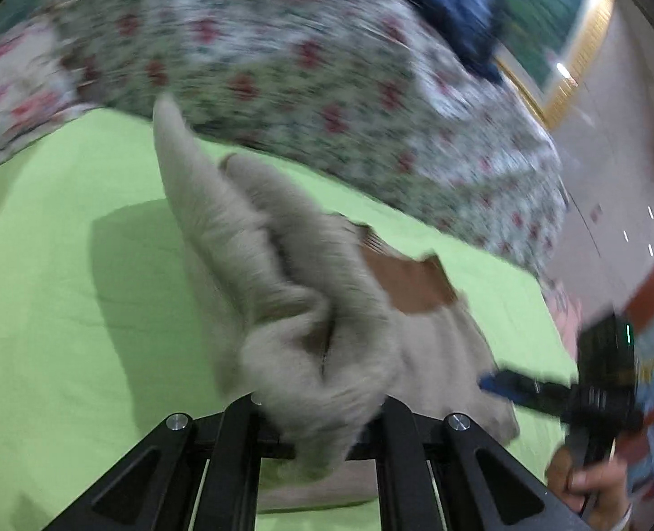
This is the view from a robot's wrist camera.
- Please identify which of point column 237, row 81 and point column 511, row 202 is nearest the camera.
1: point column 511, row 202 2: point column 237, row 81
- 2
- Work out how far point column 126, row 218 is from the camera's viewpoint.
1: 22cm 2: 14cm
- 1
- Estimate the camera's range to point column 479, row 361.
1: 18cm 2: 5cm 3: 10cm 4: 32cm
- 4
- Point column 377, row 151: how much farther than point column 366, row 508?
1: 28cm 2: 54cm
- 1
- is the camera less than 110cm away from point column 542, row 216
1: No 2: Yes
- 2
